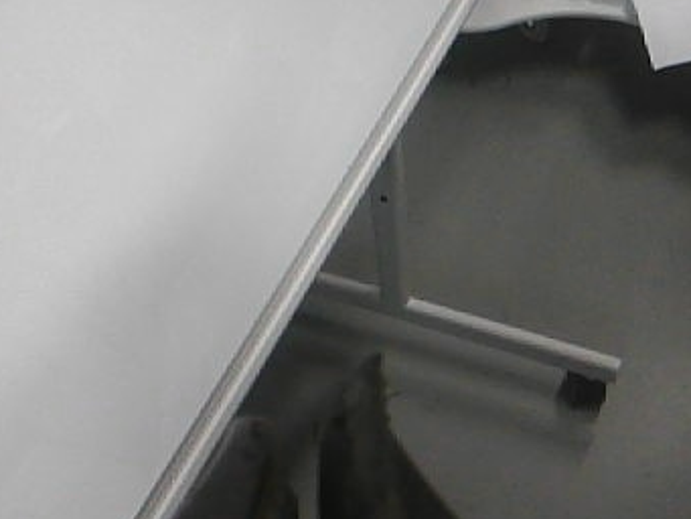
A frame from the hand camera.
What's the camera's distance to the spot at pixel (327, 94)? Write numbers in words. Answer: Fifty-eight centimetres
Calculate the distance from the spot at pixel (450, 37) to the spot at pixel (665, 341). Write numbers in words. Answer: Eighty-six centimetres
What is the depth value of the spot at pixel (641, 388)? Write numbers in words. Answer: One hundred thirty-seven centimetres
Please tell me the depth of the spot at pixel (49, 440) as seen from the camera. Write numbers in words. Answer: Forty-four centimetres
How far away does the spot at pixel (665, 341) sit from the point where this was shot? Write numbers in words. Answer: One hundred forty-one centimetres
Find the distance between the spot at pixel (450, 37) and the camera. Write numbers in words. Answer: Sixty-nine centimetres
